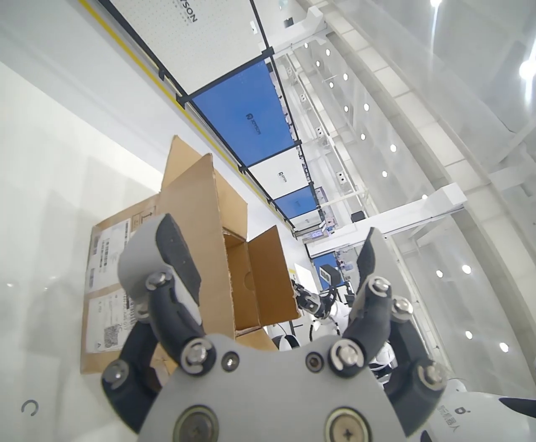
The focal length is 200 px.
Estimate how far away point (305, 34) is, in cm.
603.3
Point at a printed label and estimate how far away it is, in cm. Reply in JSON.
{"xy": [110, 313], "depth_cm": 27.1}
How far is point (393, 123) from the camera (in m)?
5.698
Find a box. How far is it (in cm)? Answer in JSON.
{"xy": [246, 292], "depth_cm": 49.8}
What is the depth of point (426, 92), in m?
4.728
